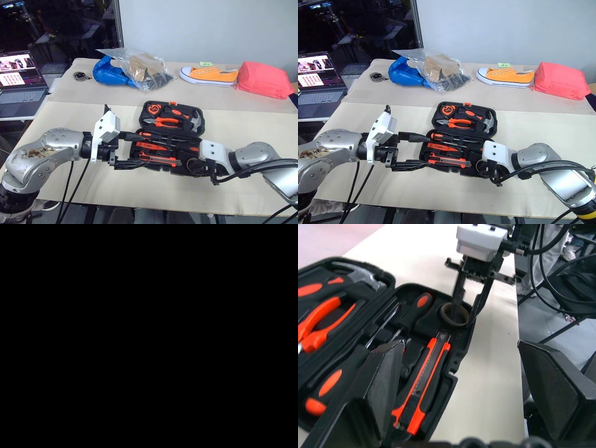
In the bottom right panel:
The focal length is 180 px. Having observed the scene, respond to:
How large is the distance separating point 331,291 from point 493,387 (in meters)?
0.262

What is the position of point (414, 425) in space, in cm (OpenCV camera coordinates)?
(-3.1, 8.5, 17.4)

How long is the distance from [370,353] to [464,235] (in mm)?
157

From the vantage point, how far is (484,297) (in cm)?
25.3

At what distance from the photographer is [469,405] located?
0.220 meters

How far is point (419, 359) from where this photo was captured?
0.227m

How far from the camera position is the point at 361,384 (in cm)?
6.1

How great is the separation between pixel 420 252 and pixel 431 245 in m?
0.054

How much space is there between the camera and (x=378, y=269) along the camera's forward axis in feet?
1.046

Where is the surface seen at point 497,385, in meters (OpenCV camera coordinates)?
(0.067, 0.066, 0.245)

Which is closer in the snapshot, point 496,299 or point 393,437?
point 393,437

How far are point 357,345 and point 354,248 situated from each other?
29.4 centimetres

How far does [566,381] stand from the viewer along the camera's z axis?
0.212ft

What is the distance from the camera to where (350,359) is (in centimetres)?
20.3

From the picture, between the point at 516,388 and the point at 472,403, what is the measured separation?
68 mm

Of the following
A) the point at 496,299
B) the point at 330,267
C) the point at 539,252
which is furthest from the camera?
the point at 496,299

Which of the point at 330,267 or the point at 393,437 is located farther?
the point at 330,267

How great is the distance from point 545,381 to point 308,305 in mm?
281

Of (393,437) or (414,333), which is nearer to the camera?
(393,437)

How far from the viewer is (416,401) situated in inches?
7.59

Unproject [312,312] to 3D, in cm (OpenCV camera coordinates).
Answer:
(-16.9, -2.9, 22.9)

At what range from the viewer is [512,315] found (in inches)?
13.88

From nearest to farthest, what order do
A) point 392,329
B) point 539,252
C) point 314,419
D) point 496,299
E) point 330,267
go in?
1. point 314,419
2. point 539,252
3. point 392,329
4. point 330,267
5. point 496,299
